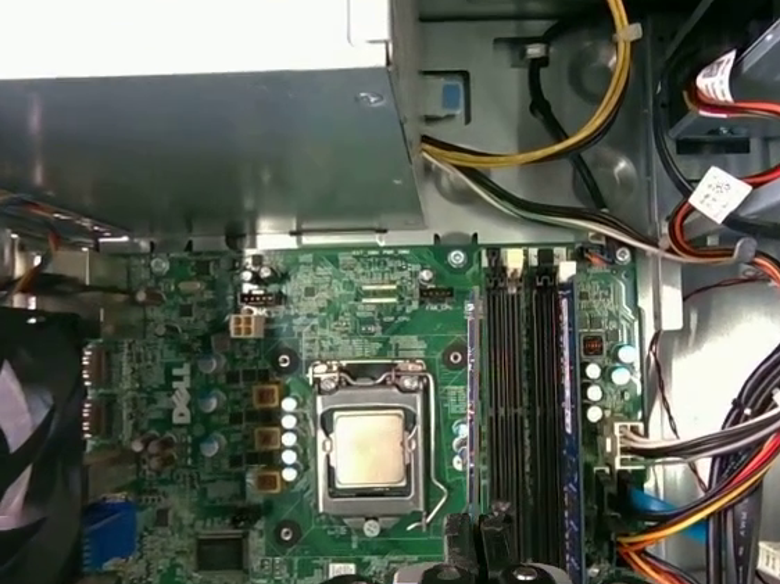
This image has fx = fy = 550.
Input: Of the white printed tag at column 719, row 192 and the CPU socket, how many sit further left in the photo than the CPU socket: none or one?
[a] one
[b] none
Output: [b] none
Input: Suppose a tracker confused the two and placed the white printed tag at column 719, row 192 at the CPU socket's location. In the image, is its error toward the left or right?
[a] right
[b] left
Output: [b] left
